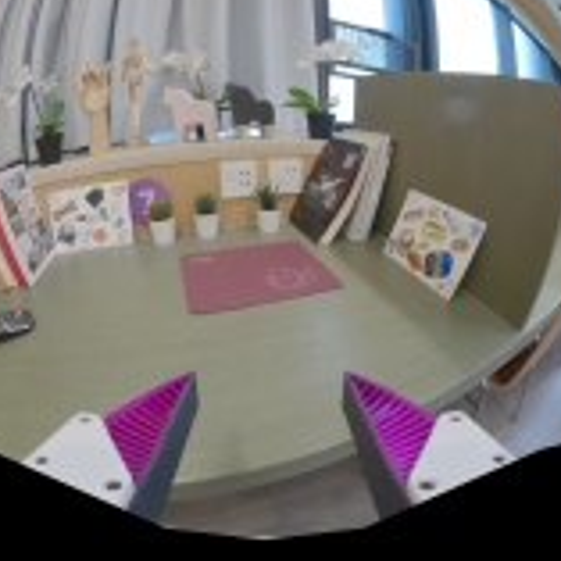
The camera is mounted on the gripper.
Where in the image do you see a card, and how far from the camera (in mm)? column 437, row 241, 535 millimeters
Length of the straight line joining the surface at column 416, row 51 and the surface at column 376, row 169 (mm)? Digits only. 1163
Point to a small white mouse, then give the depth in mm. small white mouse not visible
How far are the green-grey desk seen at column 223, row 359 and the surface at column 366, row 237 from each other (mm)? Digits only. 476
Who's closer to the camera, the partition seen at column 455, row 144 or the surface at column 33, row 376? surface at column 33, row 376
Locate the pink mouse mat and estimate the distance from the camera (mm). column 259, row 276, 560 millimeters
